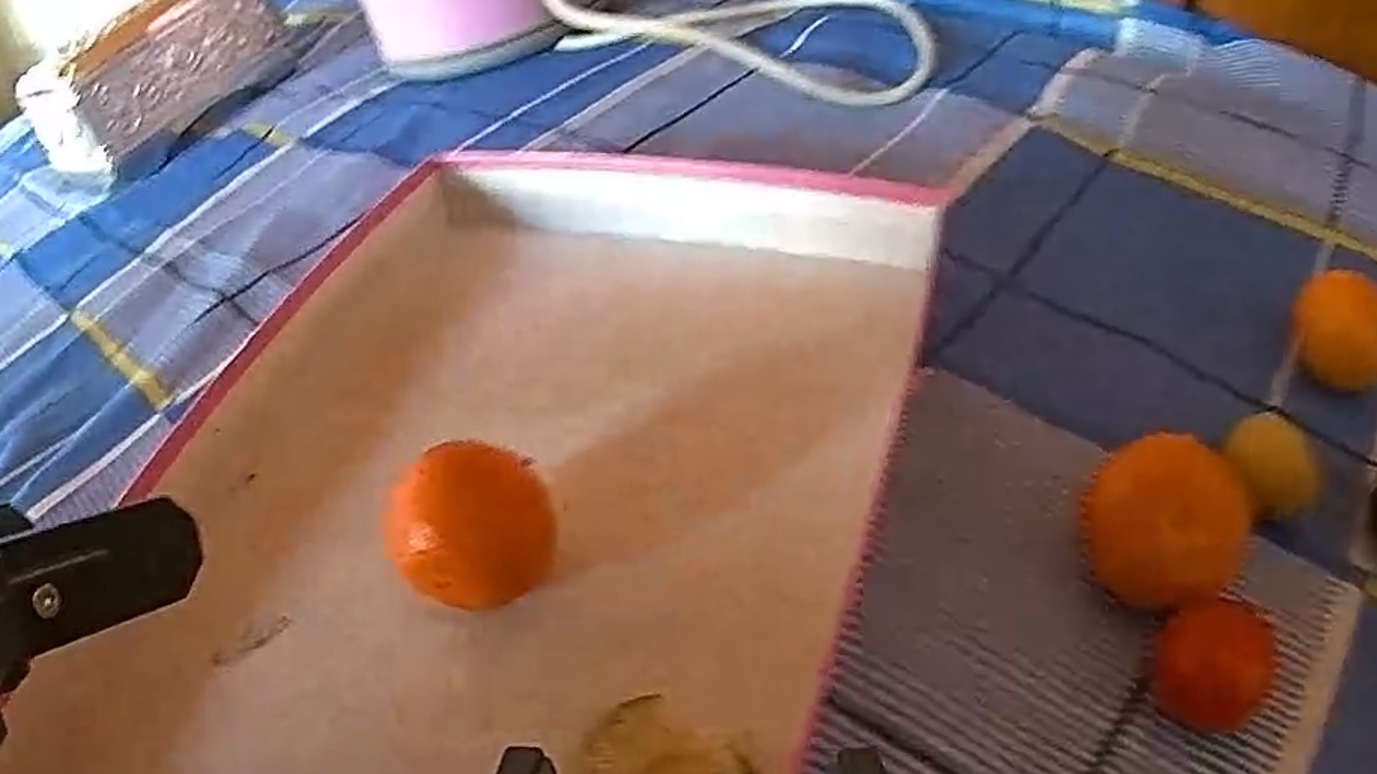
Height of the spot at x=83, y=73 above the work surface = 74 mm
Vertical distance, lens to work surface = 180 mm
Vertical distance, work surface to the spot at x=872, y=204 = 27 mm
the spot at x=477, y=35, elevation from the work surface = 21 mm
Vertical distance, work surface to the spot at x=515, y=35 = 16 mm
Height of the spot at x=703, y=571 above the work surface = 0 mm
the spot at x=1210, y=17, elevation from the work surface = 23 mm
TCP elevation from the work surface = 58 mm
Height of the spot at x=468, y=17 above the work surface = 33 mm
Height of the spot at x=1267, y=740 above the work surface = 0 mm
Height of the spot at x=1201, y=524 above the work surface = 26 mm
